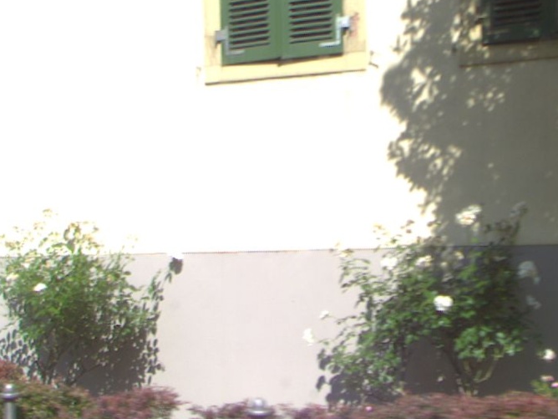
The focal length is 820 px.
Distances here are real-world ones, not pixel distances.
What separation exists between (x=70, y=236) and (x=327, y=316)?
7.84 feet

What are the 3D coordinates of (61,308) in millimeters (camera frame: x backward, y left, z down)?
(-6285, 1690, 736)

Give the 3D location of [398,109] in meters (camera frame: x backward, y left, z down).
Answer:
(-6.44, -0.92, -0.72)

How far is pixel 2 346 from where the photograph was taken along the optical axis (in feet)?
24.2

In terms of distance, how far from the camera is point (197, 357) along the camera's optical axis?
22.2ft

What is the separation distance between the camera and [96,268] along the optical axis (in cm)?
602

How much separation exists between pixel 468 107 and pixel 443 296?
142 centimetres

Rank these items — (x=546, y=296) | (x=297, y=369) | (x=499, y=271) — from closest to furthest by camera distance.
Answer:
(x=499, y=271) < (x=546, y=296) < (x=297, y=369)

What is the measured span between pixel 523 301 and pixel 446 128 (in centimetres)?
137

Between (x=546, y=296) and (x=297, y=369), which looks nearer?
(x=546, y=296)

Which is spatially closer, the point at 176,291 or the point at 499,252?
the point at 499,252

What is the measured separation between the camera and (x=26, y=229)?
22.6 ft

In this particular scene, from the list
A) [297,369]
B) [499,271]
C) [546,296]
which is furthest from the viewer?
[297,369]

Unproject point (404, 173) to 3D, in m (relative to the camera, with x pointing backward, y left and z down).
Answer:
(-6.39, -0.96, -0.26)

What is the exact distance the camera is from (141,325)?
22.3 feet

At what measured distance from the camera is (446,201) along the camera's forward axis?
6.28 metres

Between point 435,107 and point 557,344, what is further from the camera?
point 435,107

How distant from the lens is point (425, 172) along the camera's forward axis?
6.34 meters

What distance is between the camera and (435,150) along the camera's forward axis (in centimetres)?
634

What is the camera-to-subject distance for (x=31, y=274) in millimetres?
6645

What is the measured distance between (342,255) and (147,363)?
226cm

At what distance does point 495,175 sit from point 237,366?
2.48 meters

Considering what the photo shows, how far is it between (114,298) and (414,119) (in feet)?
8.86
